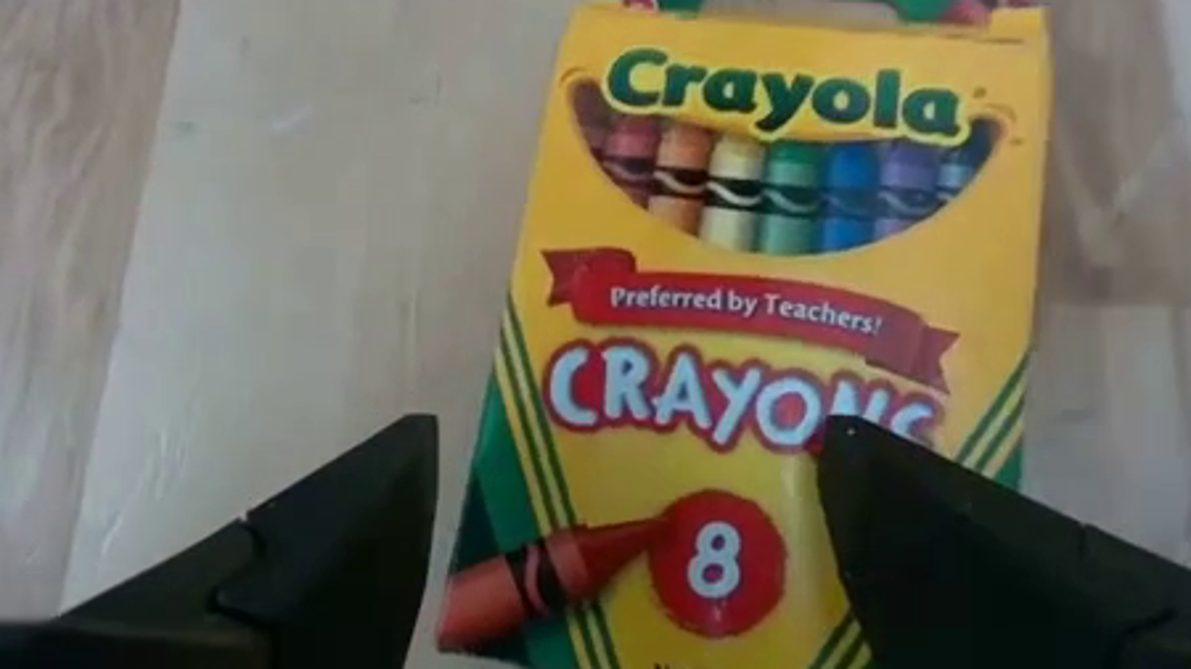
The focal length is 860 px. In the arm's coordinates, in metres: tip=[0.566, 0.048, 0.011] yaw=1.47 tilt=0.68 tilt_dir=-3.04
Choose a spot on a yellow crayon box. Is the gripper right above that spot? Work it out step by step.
Yellow crayon box: at (787, 300)
Going straight down, the gripper lands at: (635, 453)
Error right in the picture ≈ 0.021 m
Error up in the picture ≈ 0.019 m
Picture right, in the arm's axes = (cos(yaw), sin(yaw)) = (cos(1.47), sin(1.47)) = (0.101, 0.995)
Picture up, in the arm's axes = (-sin(yaw), cos(yaw)) = (-0.995, 0.101)
Move = error right * picture right + error up * picture up = 0.021 * (0.101, 0.995) + 0.019 * (-0.995, 0.101) = (-0.017, 0.023) m
Target = tip + move = (0.566, 0.048) + (-0.017, 0.023) = (0.549, 0.071) m
Distance to move = sqrt((-0.017)^2 + 0.023^2) = 0.029 m
Lined up (within 0.02 m)? 0.029 >= 0.02, so no
